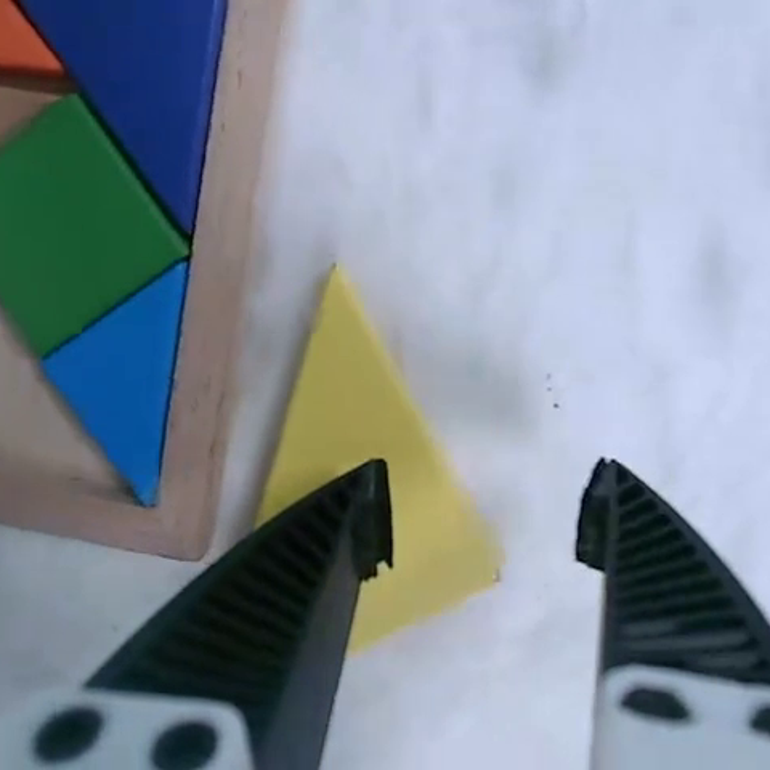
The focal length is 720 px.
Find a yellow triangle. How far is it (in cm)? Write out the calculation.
Location: (364, 409)
Edges: (255, 518), (424, 420)
Apparent size = √((424 − 255)² + (518 − 420)²) = 195 px
Actual size ≈ 4.0 cm
Depth = focal length × actual size ÷ apparent size = 720 × 4.0 ÷ 195 = 14.8 cm
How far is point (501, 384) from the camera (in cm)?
14.1
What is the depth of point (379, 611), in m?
0.142
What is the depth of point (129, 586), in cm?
15.1
